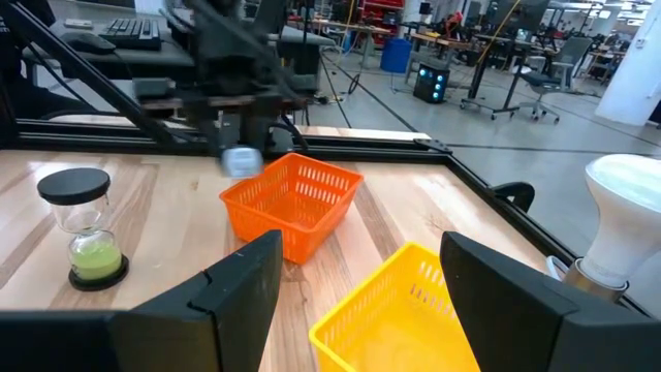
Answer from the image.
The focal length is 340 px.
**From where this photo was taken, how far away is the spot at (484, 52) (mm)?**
3978 mm

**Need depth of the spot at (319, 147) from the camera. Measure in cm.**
60.8 cm

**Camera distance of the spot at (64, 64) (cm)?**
45.3 cm

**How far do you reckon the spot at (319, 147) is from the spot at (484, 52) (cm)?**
415.1 cm

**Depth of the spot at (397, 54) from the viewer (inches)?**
184.0 in

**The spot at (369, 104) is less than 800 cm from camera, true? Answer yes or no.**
yes

